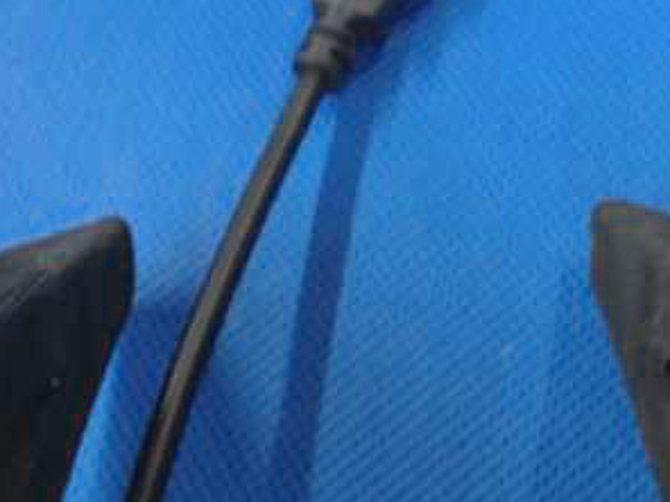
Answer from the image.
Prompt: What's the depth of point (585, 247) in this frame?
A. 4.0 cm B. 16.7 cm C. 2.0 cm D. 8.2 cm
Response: B.

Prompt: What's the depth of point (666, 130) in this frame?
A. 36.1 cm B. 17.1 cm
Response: B.

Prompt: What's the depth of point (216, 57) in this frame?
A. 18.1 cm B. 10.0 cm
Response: A.

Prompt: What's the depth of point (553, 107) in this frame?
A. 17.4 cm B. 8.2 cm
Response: A.

